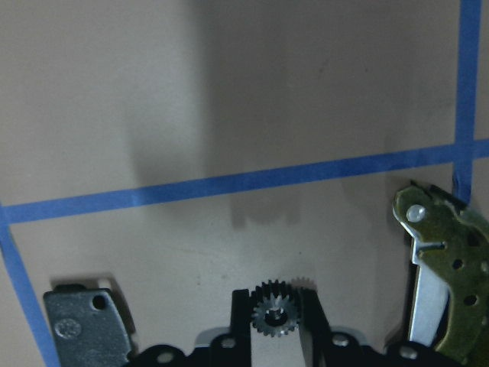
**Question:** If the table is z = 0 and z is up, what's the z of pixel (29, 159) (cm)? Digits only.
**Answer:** 0.0

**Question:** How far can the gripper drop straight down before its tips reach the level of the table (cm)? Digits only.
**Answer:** 4.0

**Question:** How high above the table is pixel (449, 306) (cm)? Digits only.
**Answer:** 1.6

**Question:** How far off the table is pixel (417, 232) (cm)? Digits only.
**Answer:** 1.7

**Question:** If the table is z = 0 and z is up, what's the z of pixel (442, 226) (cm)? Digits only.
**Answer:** 1.9

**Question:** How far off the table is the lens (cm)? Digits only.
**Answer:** 17.2

